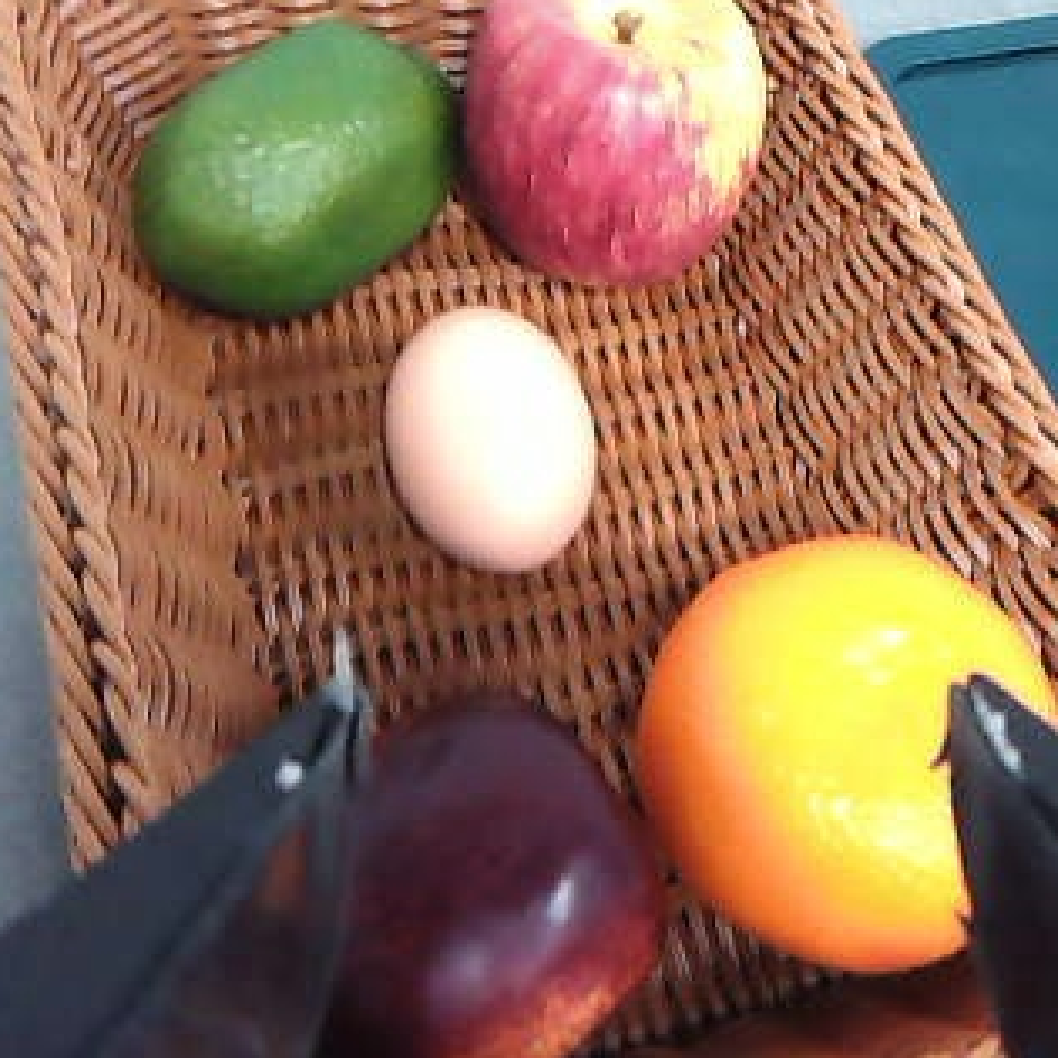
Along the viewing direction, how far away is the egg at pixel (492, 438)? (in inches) Depth: 12.1 in.
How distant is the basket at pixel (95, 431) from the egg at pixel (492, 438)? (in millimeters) roughly 75 mm
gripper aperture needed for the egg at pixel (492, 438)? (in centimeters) Best guess: 4.3 cm.
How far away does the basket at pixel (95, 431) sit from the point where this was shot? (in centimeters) I'd estimate 28.0 cm.
